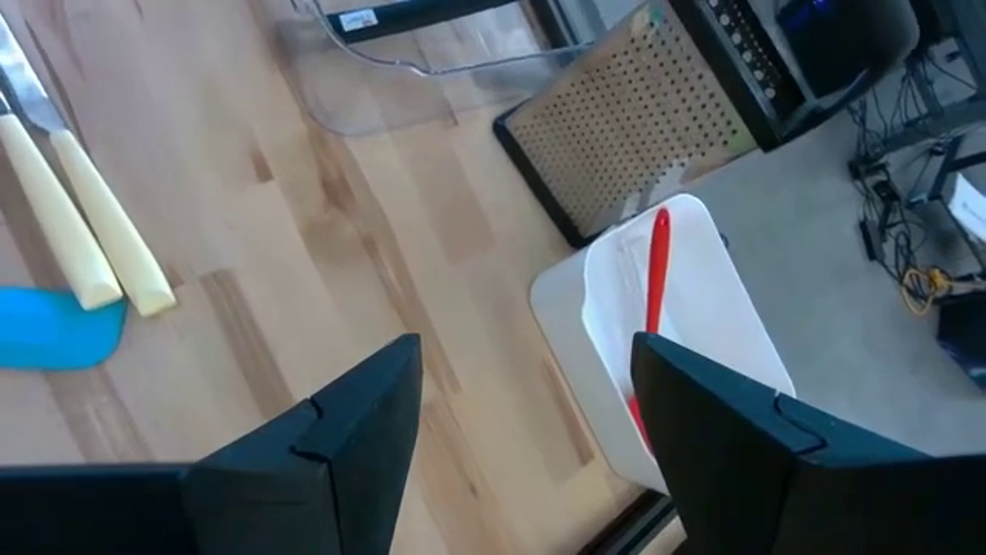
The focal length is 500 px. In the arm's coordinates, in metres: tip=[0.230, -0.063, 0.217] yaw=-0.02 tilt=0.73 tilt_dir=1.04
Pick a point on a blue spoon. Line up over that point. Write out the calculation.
Blue spoon: pixel (59, 336)
Going straight down, the gripper lands at: (358, 389)
Gap right in the image ≈ -0.152 m
Gap up in the image ≈ 0.022 m
Image right, in the arm's axes = (cos(yaw), sin(yaw)) = (cos(-0.02), sin(-0.02)) = (1.000, -0.020)
Image up, in the arm's axes = (-sin(yaw), cos(yaw)) = (0.020, 1.000)
Move = gap right * image right + gap up * image up = -0.152 * (1.000, -0.020) + 0.022 * (0.020, 1.000) = (-0.152, 0.025) m
New position = tip + move = (0.230, -0.063) + (-0.152, 0.025) = (0.078, -0.038) m
Length of the move = sqrt((-0.152)^2 + 0.025^2) = 0.154 m
Lined up before moving (within 0.02 m)? 0.154 >= 0.02, so no
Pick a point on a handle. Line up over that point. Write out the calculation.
Handle: pixel (83, 262)
Going straight down, the gripper lands at: (358, 389)
Gap right in the image ≈ -0.147 m
Gap up in the image ≈ 0.060 m
Image right, in the arm's axes = (cos(yaw), sin(yaw)) = (cos(-0.02), sin(-0.02)) = (1.000, -0.020)
Image up, in the arm's axes = (-sin(yaw), cos(yaw)) = (0.020, 1.000)
Move = gap right * image right + gap up * image up = -0.147 * (1.000, -0.020) + 0.060 * (0.020, 1.000) = (-0.146, 0.063) m
New position = tip + move = (0.230, -0.063) + (-0.146, 0.063) = (0.084, 0.000) m
Length of the move = sqrt((-0.146)^2 + 0.063^2) = 0.159 m
Lined up before moving (within 0.02 m)? 0.159 >= 0.02, so no
